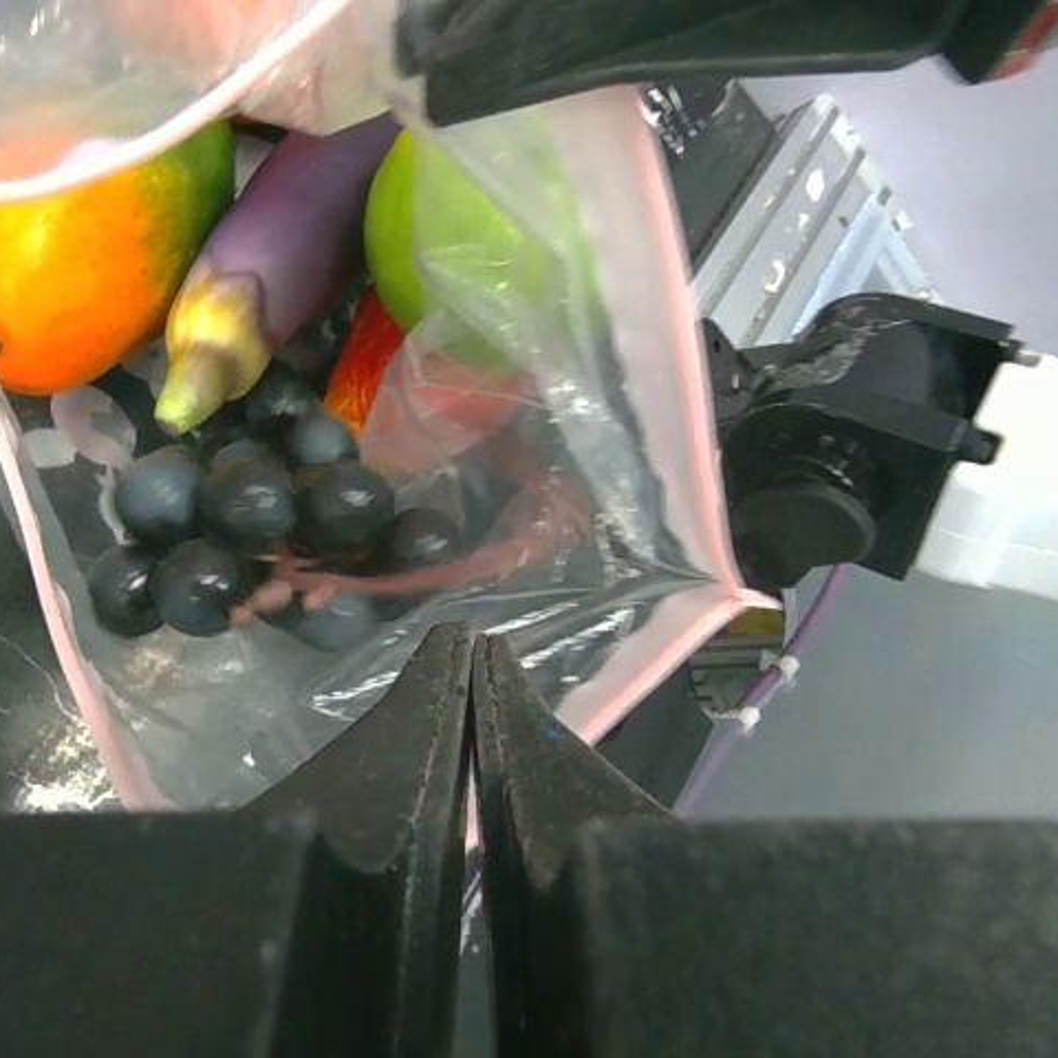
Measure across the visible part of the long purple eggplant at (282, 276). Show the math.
Actual span ≈ 3.5 cm
Endpoints: (217, 228), (325, 307)
Apparent span = √((325 - 217)² + (307 - 228)²) = 134 px
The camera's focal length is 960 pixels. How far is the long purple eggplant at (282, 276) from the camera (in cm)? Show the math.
Distance = focal length × actual span / apparent span = 960 × 3.5 / 134 = 25.1 cm
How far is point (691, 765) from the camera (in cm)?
41.1
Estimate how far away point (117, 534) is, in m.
0.285
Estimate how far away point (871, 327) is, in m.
0.308
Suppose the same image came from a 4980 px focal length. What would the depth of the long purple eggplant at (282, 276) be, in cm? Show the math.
Distance = focal length × actual span / apparent span = 4980 × 3.5 / 134 = 130.1 cm
